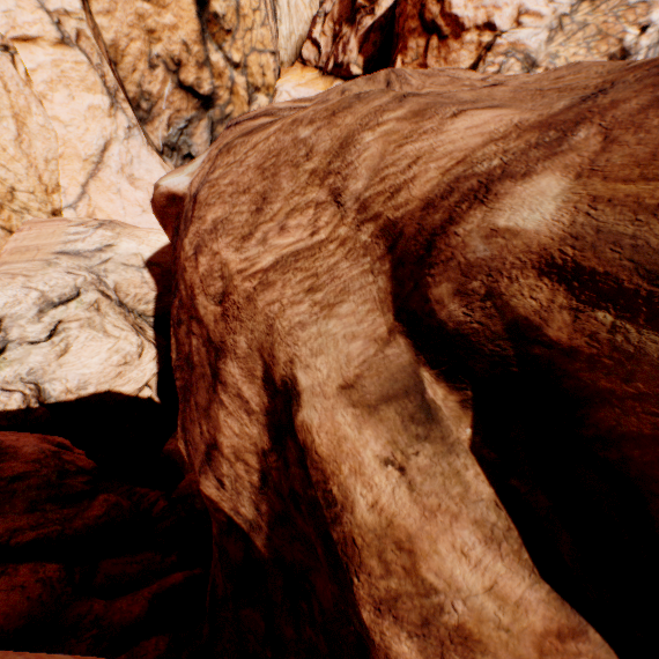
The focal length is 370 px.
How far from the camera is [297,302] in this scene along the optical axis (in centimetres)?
463

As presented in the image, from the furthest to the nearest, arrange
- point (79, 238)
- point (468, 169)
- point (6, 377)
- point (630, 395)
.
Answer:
point (79, 238)
point (6, 377)
point (468, 169)
point (630, 395)

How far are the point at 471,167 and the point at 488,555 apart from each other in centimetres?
396

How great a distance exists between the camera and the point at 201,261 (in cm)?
576

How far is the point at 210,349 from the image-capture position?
19.4 ft

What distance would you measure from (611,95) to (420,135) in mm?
2296

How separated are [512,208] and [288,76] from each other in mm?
31204

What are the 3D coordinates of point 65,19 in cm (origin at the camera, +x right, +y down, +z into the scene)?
(-1172, -1377, 1623)

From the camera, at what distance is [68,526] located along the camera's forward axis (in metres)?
9.01

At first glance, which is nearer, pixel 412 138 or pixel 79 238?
pixel 412 138

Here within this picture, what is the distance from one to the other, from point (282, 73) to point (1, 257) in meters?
25.5

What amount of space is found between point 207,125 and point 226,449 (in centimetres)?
2661

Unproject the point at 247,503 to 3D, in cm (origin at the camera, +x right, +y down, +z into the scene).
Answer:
(-133, 284, 608)

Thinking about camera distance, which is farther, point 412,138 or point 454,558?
point 412,138

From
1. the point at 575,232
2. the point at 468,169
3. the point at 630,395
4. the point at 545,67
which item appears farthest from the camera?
the point at 545,67

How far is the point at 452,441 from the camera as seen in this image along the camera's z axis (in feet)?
12.5

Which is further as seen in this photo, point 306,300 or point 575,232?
point 306,300

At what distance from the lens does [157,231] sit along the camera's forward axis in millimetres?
15859

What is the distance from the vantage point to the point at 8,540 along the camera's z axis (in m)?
8.03

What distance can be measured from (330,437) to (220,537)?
5.12m

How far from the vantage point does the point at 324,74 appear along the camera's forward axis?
91.2 ft

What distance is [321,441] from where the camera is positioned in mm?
4094

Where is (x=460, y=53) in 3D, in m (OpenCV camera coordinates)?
(7.33, -15.41, 20.48)
